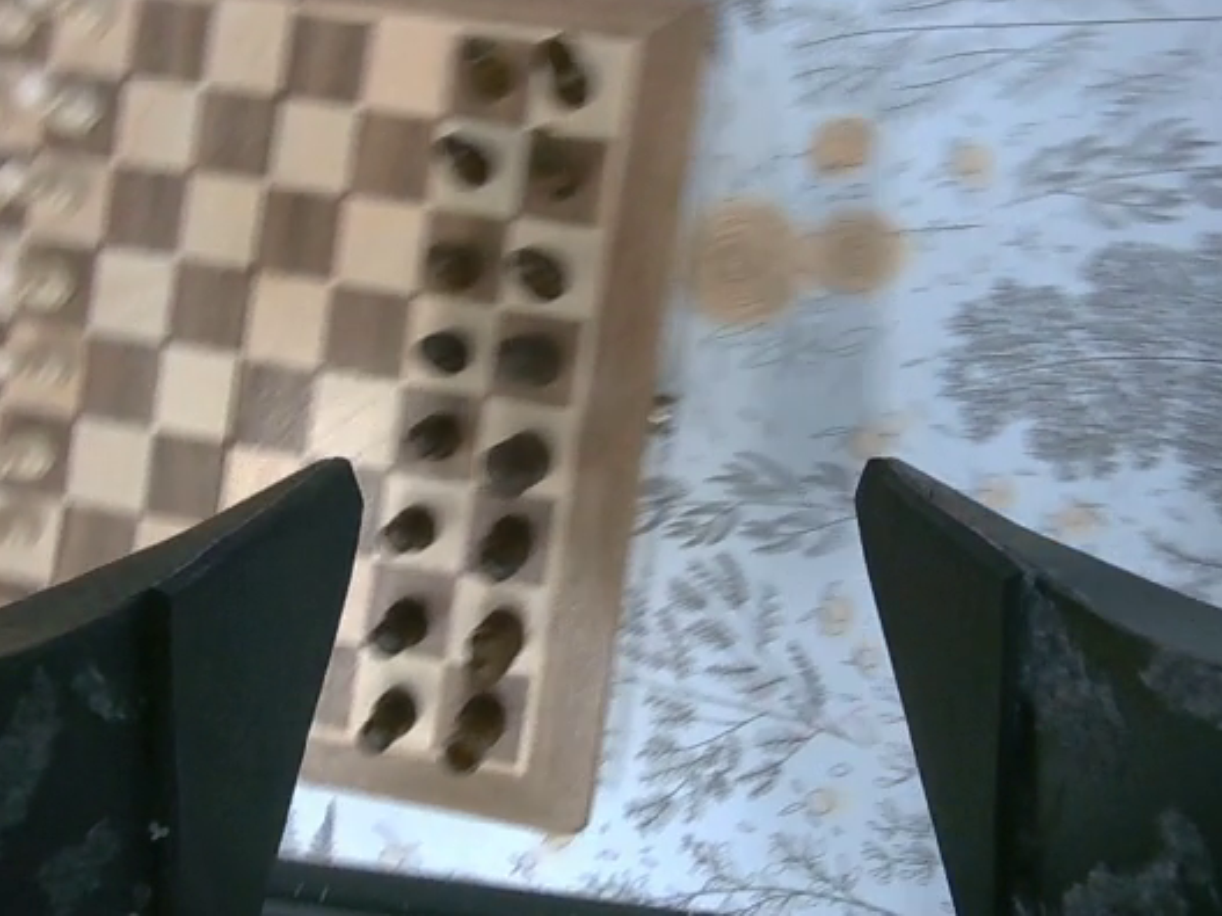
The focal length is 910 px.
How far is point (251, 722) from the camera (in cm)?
11.0
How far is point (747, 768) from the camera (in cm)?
32.5
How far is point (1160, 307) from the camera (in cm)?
31.3
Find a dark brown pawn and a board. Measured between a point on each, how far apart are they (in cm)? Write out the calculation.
Dark brown pawn: at (476, 731), depth ≈ 30.7 cm
Board: at (177, 198), depth ≈ 31.9 cm
Difference in the image plane ≈ 21.2 cm
Depth difference = 31.9 − 30.7 = 1.2 cm
Straight-line distance = √(difference in the image plane² + depth difference²) = √(21.2² + 1.2²) = 21.2 cm
